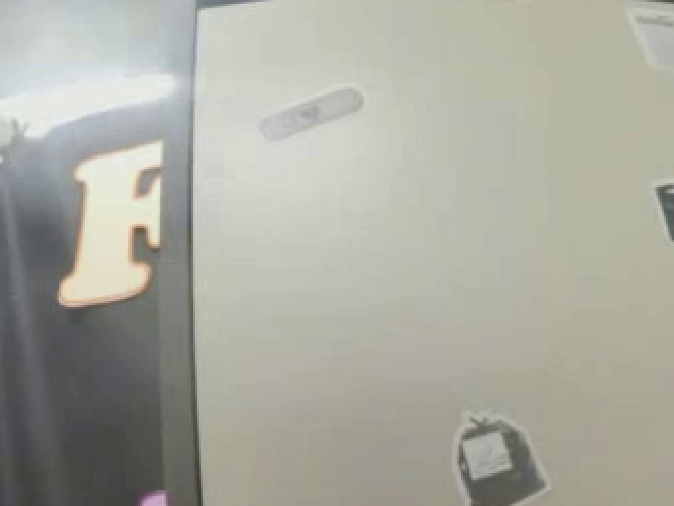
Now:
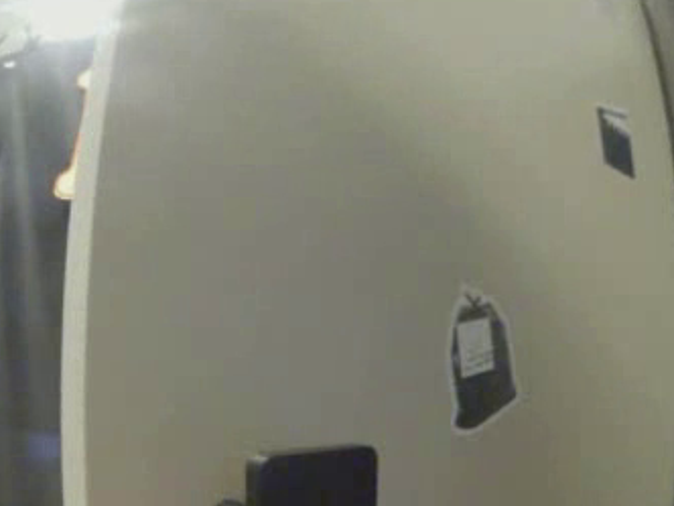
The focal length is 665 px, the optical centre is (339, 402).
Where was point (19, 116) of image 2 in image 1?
[12, 216]
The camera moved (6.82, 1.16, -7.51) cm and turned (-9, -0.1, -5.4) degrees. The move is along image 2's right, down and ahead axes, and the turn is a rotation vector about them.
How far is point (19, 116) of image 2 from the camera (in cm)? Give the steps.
In image 1: (12, 216)
Lens distortion: too large to triangulate
Depth by eye ≈ 91.4 cm
